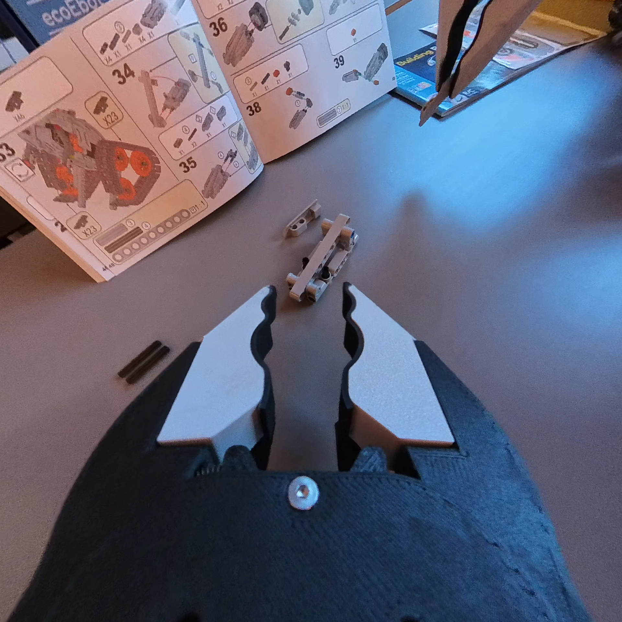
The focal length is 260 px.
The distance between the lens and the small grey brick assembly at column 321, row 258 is 178mm.
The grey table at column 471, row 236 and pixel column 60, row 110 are 294mm apart.
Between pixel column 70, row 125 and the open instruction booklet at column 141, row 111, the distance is 46mm.
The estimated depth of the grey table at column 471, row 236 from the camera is 195mm.
